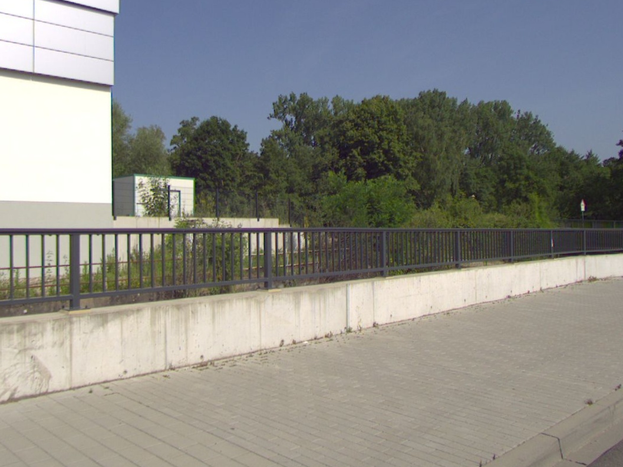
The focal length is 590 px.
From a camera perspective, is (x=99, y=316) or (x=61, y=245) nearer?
(x=99, y=316)

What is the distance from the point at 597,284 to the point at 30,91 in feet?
50.1

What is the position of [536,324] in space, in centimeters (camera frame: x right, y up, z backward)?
(304, -119, -847)

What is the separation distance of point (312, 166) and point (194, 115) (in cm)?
1829

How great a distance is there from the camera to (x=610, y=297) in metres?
11.7

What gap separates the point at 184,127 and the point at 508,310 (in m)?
62.6

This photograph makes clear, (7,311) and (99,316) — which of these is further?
(99,316)

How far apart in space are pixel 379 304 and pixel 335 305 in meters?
1.04

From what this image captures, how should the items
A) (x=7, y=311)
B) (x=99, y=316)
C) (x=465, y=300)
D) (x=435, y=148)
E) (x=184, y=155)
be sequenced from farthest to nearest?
(x=435, y=148), (x=184, y=155), (x=99, y=316), (x=7, y=311), (x=465, y=300)

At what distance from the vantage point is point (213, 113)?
67.0 meters

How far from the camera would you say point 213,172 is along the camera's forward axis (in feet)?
209

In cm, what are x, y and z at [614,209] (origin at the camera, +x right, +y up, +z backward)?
(3768, 291, -7861)

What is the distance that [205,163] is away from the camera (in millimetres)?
69782

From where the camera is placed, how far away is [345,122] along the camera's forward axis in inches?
3052

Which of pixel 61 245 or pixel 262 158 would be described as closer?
pixel 61 245

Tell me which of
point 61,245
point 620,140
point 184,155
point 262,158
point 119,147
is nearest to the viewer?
point 61,245

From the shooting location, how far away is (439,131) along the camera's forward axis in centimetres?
8025

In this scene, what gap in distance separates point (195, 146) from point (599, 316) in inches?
2313

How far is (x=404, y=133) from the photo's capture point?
3023 inches

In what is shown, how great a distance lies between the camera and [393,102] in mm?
78542

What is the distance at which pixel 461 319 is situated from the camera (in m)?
8.81

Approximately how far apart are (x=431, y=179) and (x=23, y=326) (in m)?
73.1

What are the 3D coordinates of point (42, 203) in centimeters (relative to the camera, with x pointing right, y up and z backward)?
(-771, 83, -1599)
